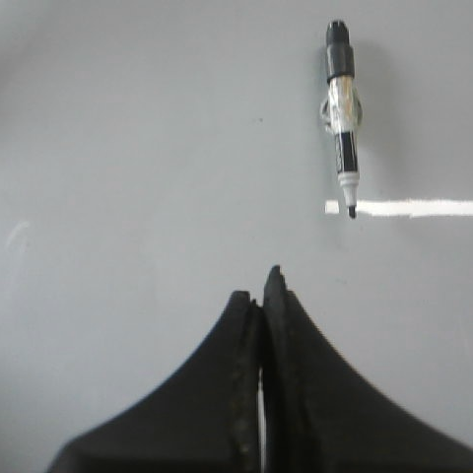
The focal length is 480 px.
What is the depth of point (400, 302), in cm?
34.6
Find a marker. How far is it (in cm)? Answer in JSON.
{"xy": [341, 112], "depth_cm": 33.3}
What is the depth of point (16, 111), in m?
0.372
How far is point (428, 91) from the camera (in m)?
0.357
